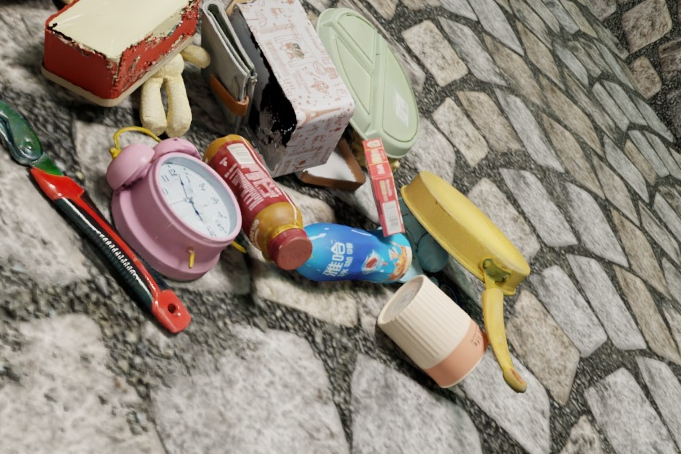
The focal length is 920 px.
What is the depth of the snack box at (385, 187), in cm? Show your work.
Edge pixels: (371, 138), (395, 234)
Actual size ~ 11.8 cm
Size in pixels = sqrt((395 - 371)**2 + (234 - 138)**2) = 99 px
Depth = focal length * actual size / size in pixels = 920 * 11.8 / 99 = 109.7 cm
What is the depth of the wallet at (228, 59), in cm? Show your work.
Edge pixels: (207, 3), (236, 131)
Actual size ~ 14.7 cm
Size in pixels = sqrt((236 - 207)**2 + (131 - 3)**2) = 131 px
Depth = focal length * actual size / size in pixels = 920 * 14.7 / 131 = 103.2 cm
